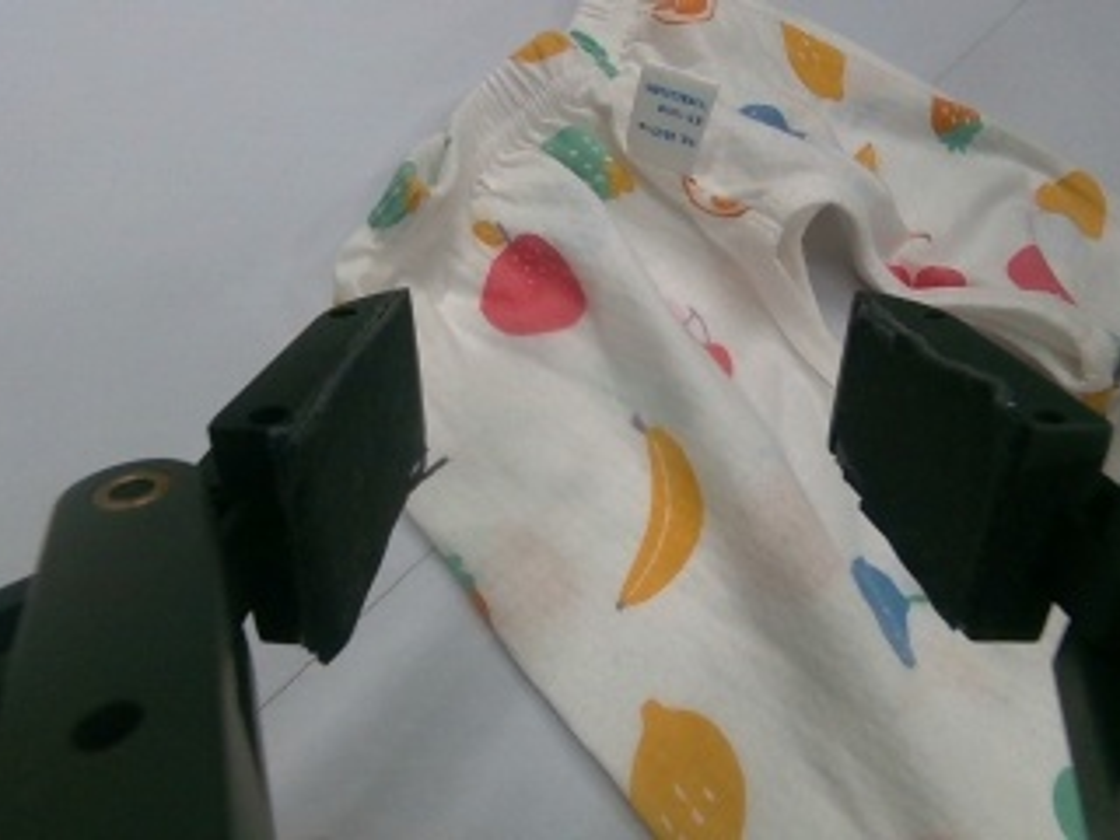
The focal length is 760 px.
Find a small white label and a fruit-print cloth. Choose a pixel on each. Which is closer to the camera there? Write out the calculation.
Small white label: pixel (673, 96), depth ≈ 20.9 cm
Fruit-print cloth: pixel (694, 593), depth ≈ 17.7 cm
Comparison: 17.7 < 20.9
Answer: fruit-print cloth
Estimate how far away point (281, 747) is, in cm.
14.2
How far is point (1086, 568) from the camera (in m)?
0.076
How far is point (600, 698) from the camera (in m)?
0.160
